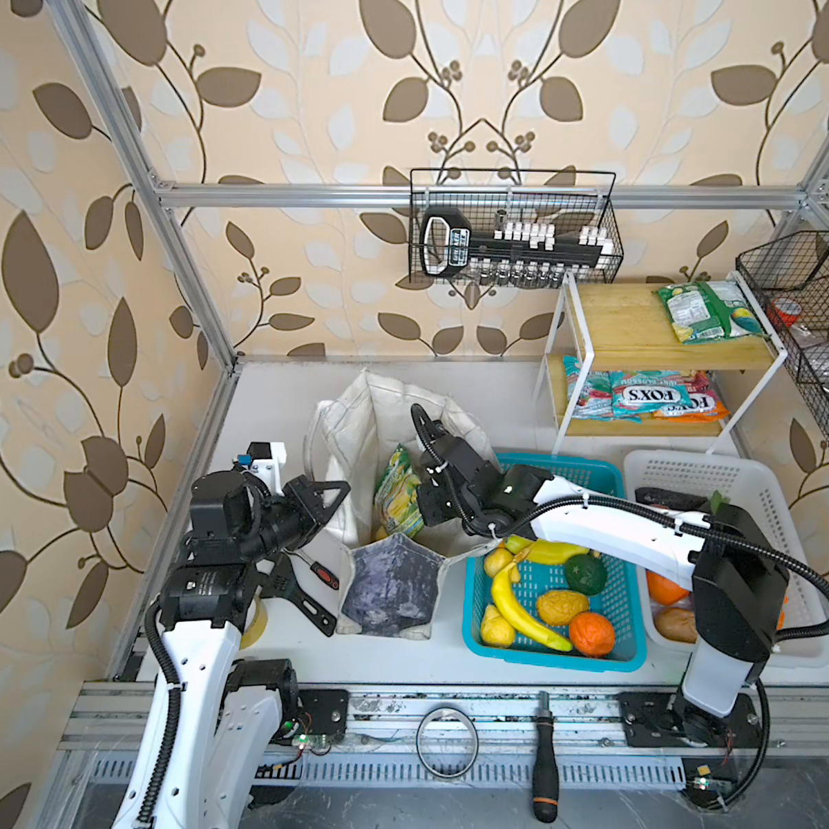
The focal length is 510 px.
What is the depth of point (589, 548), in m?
0.551
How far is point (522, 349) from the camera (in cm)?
123.8
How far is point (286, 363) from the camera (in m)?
1.232
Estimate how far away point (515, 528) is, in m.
0.569
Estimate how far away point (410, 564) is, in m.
0.703
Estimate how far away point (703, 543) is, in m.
0.474
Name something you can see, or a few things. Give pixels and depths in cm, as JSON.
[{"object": "Fox's candy bag", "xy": [642, 396], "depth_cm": 88.2}, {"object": "black socket tool set", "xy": [519, 254], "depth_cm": 85.1}, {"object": "red handled small screwdriver", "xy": [318, 569], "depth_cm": 89.0}, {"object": "green avocado", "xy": [586, 573], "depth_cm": 83.1}]
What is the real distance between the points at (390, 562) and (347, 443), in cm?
21.6
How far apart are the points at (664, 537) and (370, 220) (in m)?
0.781
